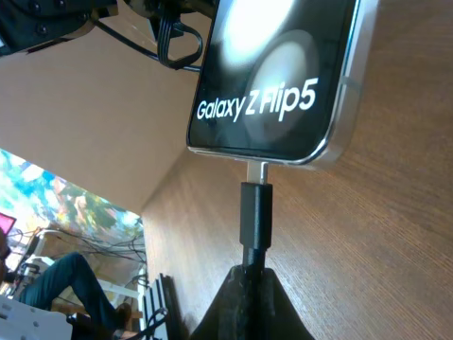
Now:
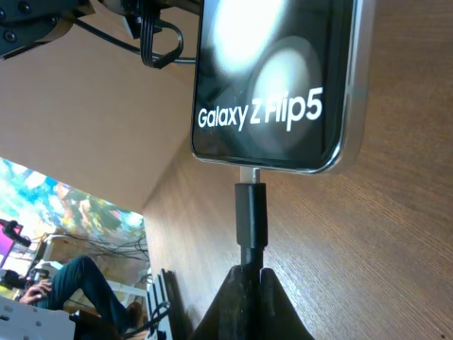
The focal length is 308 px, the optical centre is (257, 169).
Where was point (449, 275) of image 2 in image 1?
out of view
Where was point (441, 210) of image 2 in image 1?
out of view
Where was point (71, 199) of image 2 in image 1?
[67, 194]
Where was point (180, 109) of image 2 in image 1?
[182, 111]
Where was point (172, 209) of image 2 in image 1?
[173, 213]
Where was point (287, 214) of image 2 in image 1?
[295, 226]
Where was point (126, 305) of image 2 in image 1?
[115, 305]
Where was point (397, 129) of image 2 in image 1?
[414, 147]
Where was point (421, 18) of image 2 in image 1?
[441, 38]
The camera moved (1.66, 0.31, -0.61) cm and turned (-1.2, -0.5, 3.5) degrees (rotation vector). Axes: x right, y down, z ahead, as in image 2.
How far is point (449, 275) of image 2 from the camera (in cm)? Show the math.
Same point in image 1: out of view, so can't triangulate
Depth by eye ≈ 22.7 cm
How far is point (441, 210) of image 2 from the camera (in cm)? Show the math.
Same point in image 1: out of view, so can't triangulate
Depth by eye ≈ 25.2 cm
